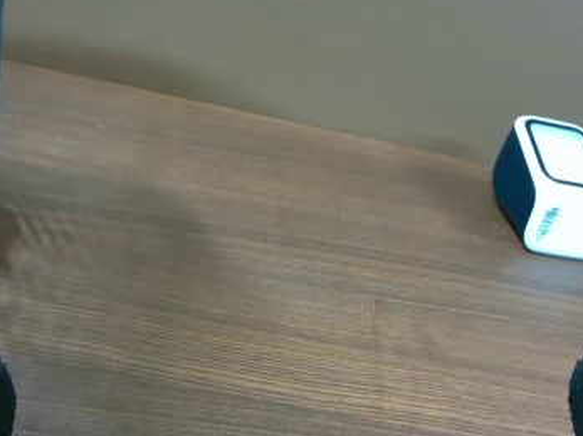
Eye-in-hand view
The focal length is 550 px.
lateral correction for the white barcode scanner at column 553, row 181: Right.
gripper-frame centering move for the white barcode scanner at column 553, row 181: 8.8 in to the right and 5.1 in down.
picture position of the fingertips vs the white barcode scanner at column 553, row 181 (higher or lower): Lower.
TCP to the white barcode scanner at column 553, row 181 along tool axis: 14.1 in.
